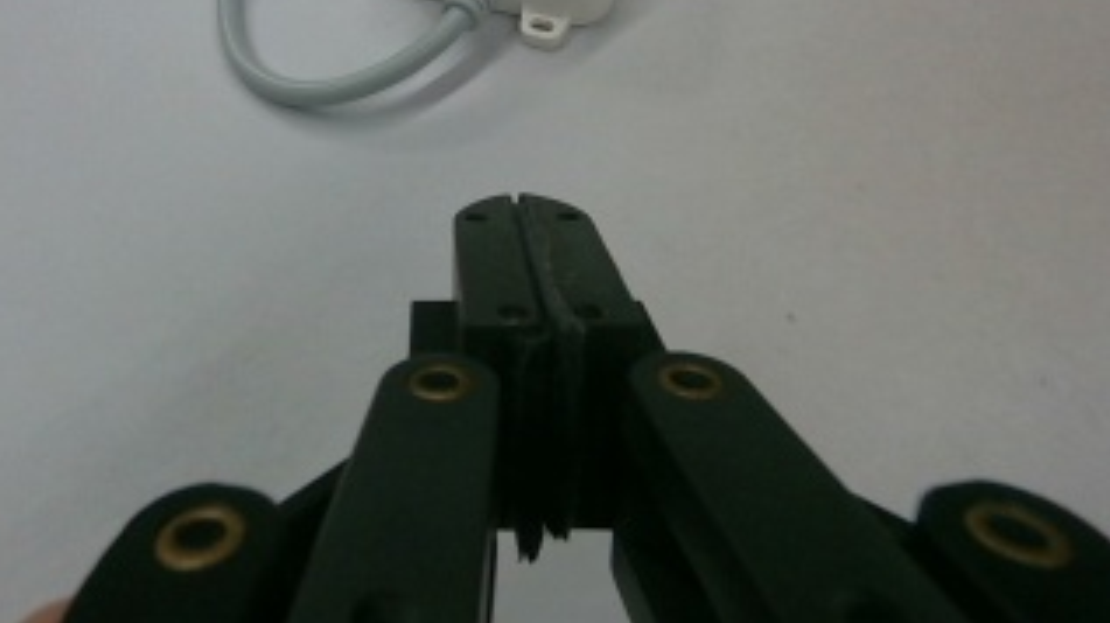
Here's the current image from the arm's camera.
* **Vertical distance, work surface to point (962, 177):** 0 cm.
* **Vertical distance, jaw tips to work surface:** 7 cm.
